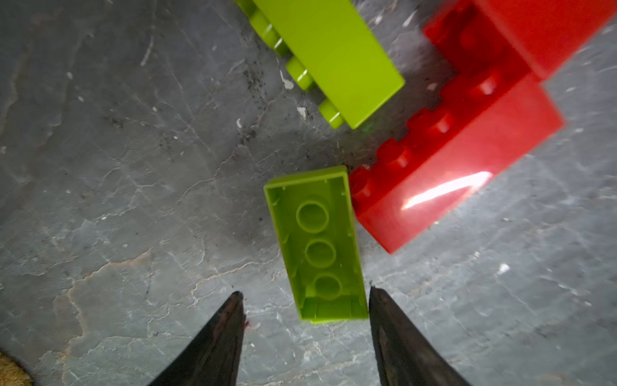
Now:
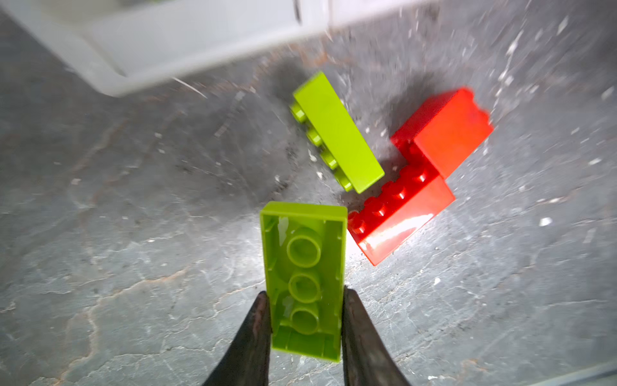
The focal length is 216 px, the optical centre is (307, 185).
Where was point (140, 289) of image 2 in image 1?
[109, 272]
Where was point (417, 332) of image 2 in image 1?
[466, 335]
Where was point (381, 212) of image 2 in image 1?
[401, 161]
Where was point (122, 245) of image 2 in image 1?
[75, 223]
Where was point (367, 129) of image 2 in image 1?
[378, 17]
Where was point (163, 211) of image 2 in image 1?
[106, 181]
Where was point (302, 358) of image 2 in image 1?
[306, 354]
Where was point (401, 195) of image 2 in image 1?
[442, 126]
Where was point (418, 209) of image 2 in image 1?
[478, 151]
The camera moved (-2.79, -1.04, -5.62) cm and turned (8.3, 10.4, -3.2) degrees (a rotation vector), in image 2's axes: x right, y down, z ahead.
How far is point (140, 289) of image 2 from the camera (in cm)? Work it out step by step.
In image 1: (109, 272)
Lens distortion: small, but non-square pixels can throw off triangulation
Estimated depth ~ 16.1 cm
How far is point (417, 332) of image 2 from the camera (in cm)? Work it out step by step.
In image 1: (466, 335)
Lens distortion: small, but non-square pixels can throw off triangulation
Estimated depth ~ 18.9 cm
